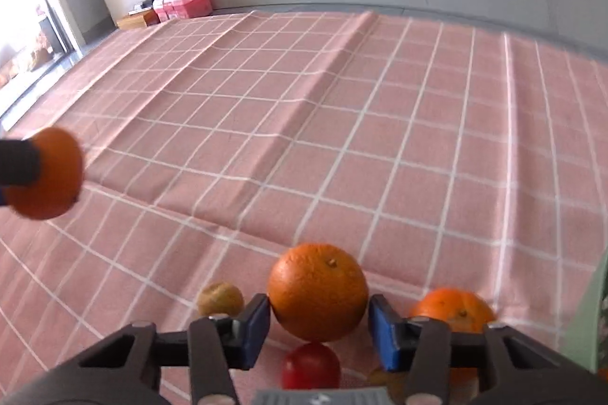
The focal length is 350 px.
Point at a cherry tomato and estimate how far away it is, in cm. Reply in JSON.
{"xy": [311, 366], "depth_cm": 13.9}
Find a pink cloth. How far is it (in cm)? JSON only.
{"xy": [456, 155], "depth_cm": 22.7}
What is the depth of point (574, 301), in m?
0.154
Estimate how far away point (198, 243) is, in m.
0.212
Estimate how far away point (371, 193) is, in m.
0.217
